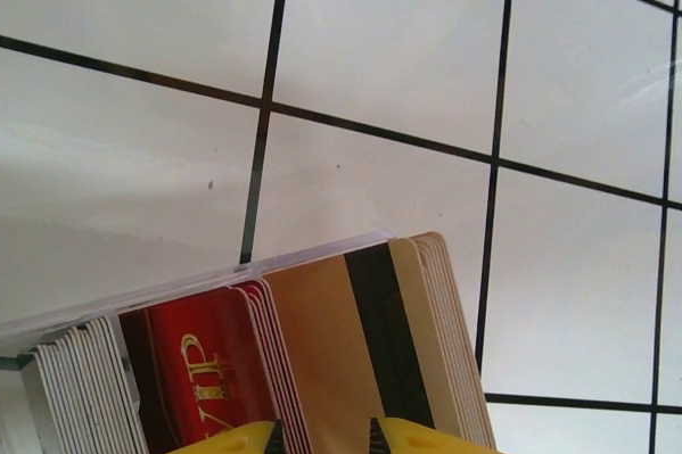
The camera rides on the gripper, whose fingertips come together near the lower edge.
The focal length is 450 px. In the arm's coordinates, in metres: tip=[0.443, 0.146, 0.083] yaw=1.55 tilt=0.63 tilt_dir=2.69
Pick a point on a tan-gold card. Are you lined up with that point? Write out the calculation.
Tan-gold card: pixel (318, 343)
Where the gripper would land, going straight down: (318, 436)
Gap right in the image: about 0.001 m
Gap up in the image: about 0.020 m
Image right, in the arm's axes = (cos(yaw), sin(yaw)) = (cos(1.55), sin(1.55)) = (0.021, 1.000)
Image up, in the arm's axes = (-sin(yaw), cos(yaw)) = (-1.000, 0.021)
Move = gap right * image right + gap up * image up = 0.001 * (0.021, 1.000) + 0.020 * (-1.000, 0.021) = (-0.020, 0.001) m
Goal = tip + move = (0.443, 0.146) + (-0.020, 0.001) = (0.423, 0.147) m
Distance to move = sqrt((-0.020)^2 + 0.001^2) = 0.02002 m
Lined up (within 0.02 m)? 0.02002 >= 0.02, so no
